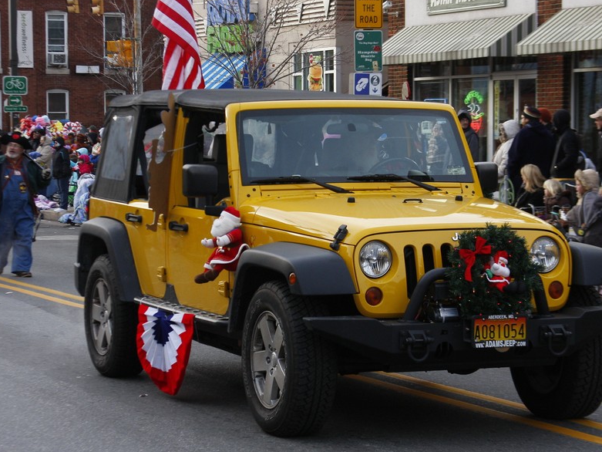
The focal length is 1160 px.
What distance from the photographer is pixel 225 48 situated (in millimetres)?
29744

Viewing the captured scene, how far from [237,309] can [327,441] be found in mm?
986

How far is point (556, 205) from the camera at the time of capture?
14.9m

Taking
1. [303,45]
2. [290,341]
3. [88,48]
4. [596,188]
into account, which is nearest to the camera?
[290,341]

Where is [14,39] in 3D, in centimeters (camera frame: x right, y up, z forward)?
(-783, 508, 3168)

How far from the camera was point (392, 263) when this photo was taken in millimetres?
6240

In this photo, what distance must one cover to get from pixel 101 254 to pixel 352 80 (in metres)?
9.30

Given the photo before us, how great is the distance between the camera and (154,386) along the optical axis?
8412 mm

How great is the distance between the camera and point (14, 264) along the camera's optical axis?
15.8 meters

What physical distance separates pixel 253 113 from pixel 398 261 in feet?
5.95

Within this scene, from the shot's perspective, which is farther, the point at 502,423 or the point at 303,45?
the point at 303,45

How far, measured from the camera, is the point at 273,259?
6.36 meters

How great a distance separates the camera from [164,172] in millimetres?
7978

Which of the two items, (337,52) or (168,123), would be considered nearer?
(168,123)

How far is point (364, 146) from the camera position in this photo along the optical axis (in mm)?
7665

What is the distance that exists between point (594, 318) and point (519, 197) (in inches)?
389

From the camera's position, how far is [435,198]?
7.41m

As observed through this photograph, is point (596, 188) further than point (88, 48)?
No

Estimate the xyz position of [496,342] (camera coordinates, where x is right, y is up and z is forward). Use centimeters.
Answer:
(103, -61, 615)

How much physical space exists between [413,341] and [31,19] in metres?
48.9

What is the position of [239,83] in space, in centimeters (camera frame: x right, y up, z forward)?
(-146, 336, 2751)

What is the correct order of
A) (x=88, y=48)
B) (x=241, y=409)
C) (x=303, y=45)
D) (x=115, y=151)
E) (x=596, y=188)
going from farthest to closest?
(x=88, y=48)
(x=303, y=45)
(x=596, y=188)
(x=115, y=151)
(x=241, y=409)

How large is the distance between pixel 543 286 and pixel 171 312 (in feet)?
8.48
